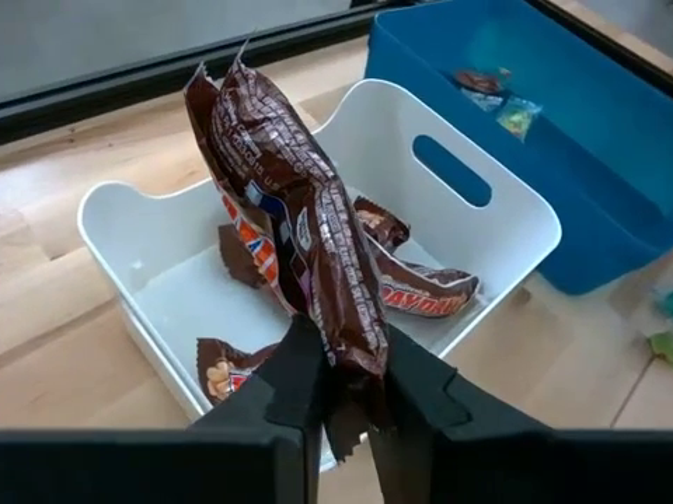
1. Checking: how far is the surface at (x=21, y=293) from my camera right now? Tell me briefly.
Approximately 0.219 m.
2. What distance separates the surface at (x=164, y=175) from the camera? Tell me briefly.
The depth is 0.288 m.
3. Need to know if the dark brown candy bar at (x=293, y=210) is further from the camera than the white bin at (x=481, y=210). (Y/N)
N
